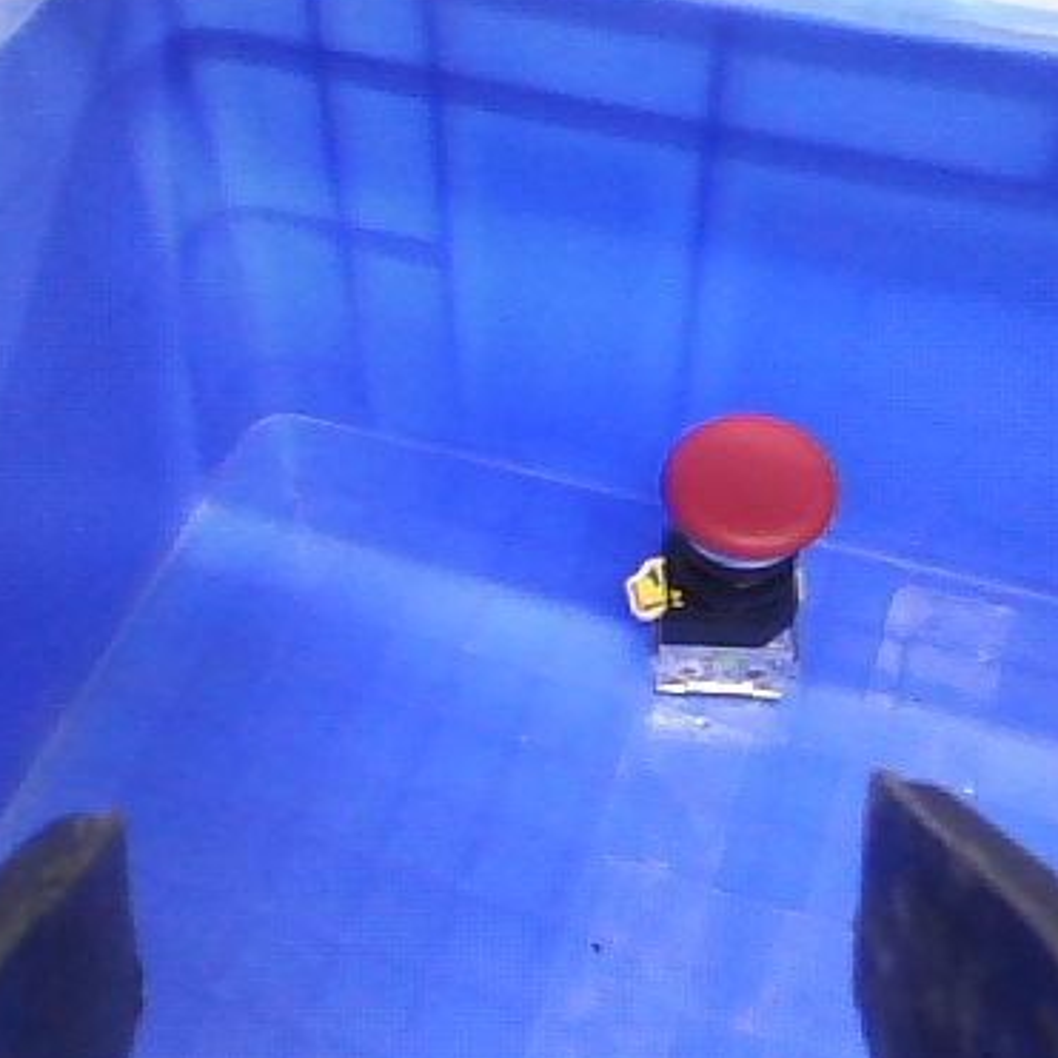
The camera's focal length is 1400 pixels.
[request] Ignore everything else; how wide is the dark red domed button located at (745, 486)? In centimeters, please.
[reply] The true width of the dark red domed button located at (745, 486) is 3.7 centimeters.
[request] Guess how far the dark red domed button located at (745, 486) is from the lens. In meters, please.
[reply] From where the picture was taken, the dark red domed button located at (745, 486) is about 0.310 meters away.
